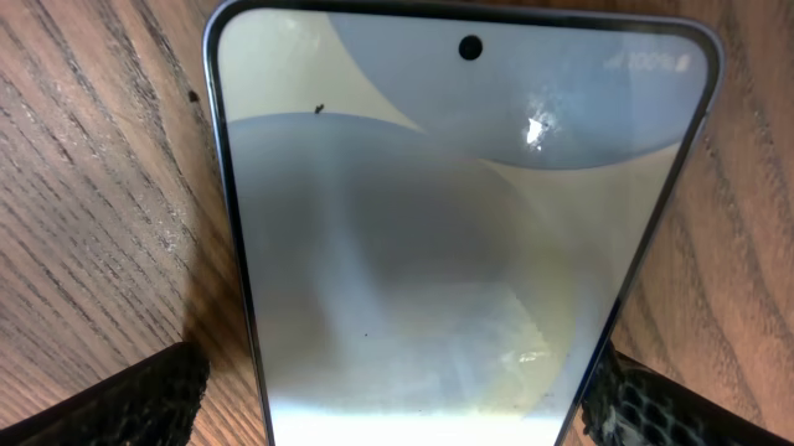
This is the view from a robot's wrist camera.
the phone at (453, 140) horizontal offset from tool tip = right by 0.4 inches
Image vertical correction to aim the jaws at the phone = up
